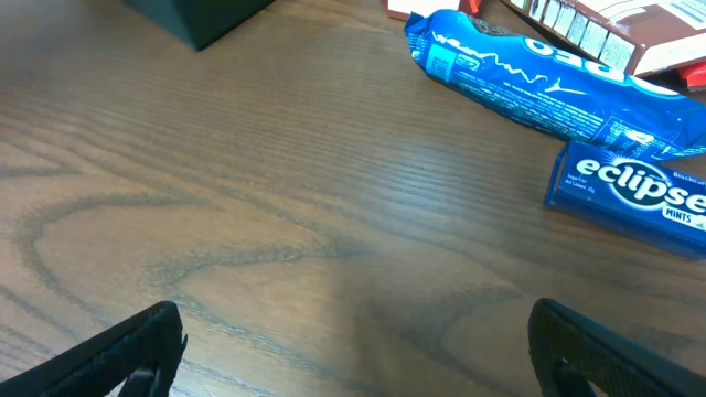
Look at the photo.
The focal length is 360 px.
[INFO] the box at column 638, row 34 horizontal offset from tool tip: Right: 0.161 metres.
